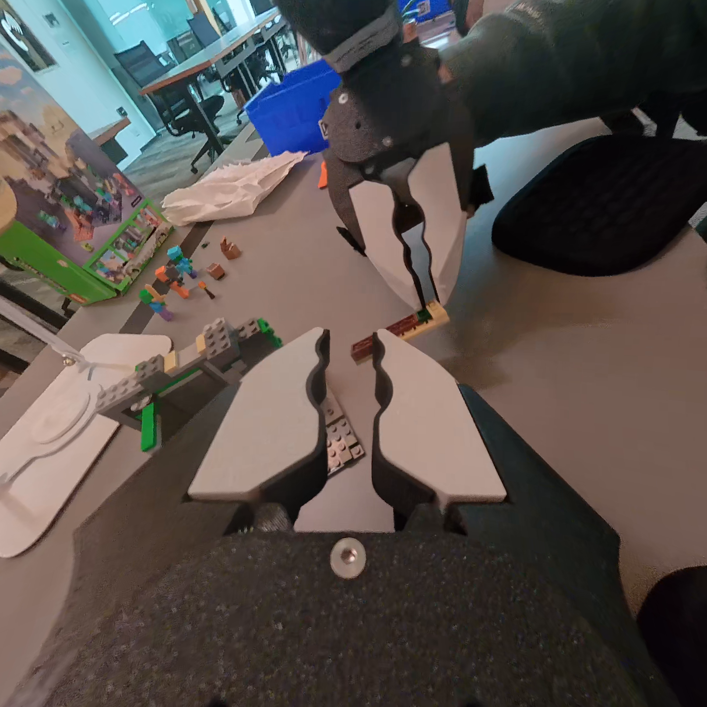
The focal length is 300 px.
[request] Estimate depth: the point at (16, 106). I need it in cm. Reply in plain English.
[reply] I'd say 37.4 cm.
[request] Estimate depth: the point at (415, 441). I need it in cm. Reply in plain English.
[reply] I'd say 7.5 cm.
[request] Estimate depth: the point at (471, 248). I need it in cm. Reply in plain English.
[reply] I'd say 29.0 cm.
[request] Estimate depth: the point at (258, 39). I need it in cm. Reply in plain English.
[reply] I'd say 310.5 cm.
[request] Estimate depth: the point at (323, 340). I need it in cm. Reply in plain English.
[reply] I'd say 11.8 cm.
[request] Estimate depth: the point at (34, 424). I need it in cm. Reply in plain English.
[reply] I'd say 33.2 cm.
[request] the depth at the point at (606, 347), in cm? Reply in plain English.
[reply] Looks like 19.8 cm.
